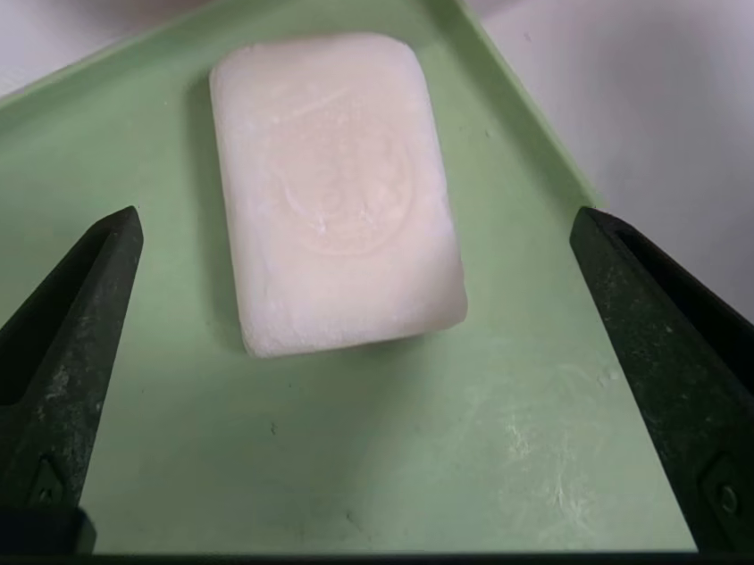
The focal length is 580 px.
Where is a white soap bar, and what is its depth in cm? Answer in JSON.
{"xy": [339, 218], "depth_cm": 14.8}
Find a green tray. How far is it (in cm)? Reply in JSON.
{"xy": [455, 441], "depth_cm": 16.4}
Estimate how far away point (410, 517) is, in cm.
15.9
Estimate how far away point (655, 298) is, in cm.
8.9
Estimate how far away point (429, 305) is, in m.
0.146
